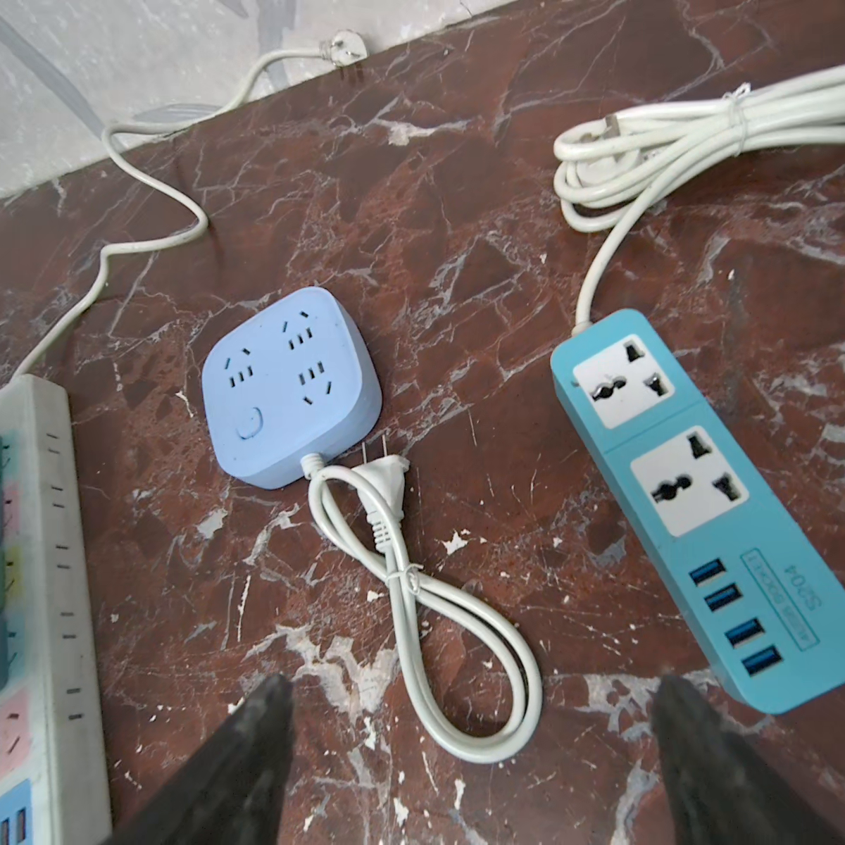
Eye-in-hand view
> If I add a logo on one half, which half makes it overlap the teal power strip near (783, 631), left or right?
right
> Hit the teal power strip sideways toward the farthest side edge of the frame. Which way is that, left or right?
left
